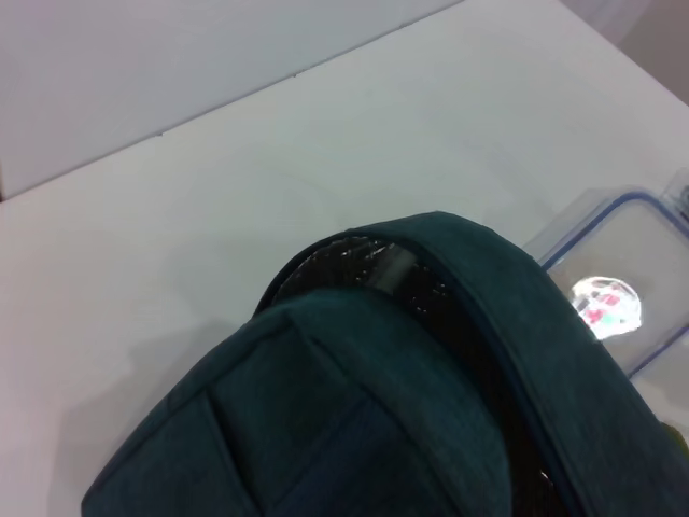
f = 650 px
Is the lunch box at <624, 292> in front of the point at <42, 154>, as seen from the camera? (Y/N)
N
